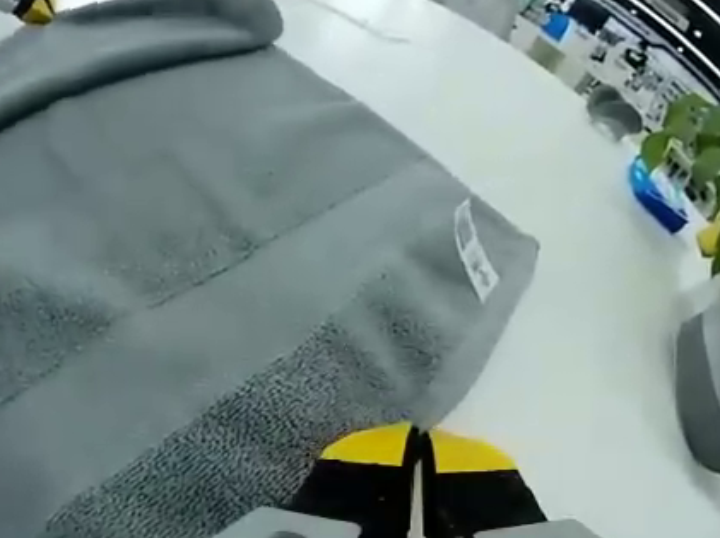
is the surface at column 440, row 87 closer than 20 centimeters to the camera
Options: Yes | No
No
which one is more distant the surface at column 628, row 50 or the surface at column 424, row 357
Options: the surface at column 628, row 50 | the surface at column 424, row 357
the surface at column 628, row 50
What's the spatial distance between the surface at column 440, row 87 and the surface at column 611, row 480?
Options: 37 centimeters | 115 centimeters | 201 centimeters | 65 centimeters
37 centimeters
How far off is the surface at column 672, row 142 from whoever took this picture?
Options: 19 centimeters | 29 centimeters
29 centimeters
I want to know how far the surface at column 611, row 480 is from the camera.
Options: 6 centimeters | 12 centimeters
12 centimeters
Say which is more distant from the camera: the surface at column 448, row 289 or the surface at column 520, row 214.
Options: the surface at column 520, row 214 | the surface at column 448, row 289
the surface at column 520, row 214
